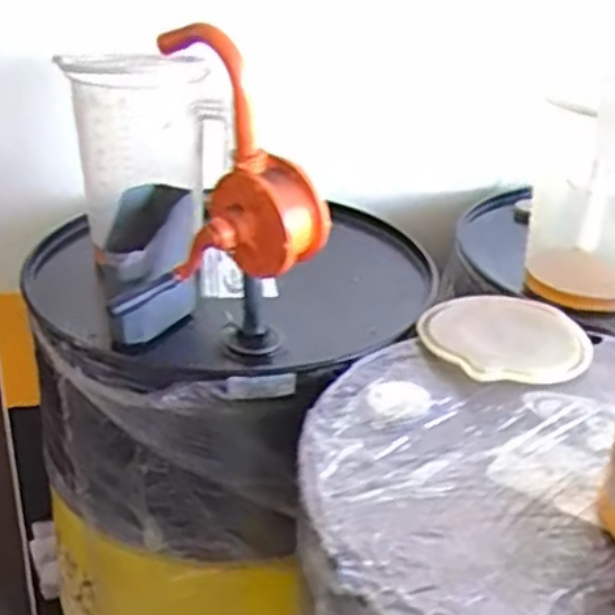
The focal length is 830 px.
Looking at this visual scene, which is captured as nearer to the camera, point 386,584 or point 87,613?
point 386,584

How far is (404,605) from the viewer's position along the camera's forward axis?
64.6 cm

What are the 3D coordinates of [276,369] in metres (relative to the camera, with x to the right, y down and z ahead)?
(-0.034, 0.068, 0.914)

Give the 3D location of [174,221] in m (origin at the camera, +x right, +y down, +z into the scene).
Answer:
(-0.150, -0.097, 0.936)

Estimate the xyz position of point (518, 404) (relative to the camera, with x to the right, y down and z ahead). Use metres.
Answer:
(0.223, 0.103, 0.884)

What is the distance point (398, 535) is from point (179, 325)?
40.5 cm

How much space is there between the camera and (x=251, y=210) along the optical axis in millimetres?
821

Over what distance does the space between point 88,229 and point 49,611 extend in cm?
93.0

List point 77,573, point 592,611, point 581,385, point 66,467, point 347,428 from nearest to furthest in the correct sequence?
point 592,611 < point 347,428 < point 581,385 < point 66,467 < point 77,573

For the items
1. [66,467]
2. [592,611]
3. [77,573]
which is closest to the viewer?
[592,611]

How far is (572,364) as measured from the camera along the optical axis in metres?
0.945

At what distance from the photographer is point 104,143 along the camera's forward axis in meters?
1.015

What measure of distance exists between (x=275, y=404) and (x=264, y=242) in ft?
0.645

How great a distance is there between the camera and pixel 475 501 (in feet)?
2.462

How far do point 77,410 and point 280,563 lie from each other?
12.11 inches

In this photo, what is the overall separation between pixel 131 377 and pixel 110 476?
0.511ft

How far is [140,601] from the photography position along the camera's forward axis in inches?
43.44

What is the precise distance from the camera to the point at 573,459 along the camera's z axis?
0.812 metres

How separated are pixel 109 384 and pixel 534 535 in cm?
48.5

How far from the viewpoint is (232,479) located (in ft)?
3.183

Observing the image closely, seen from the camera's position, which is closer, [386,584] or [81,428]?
[386,584]

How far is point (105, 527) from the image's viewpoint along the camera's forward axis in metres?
1.057

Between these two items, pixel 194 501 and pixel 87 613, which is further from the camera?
pixel 87 613
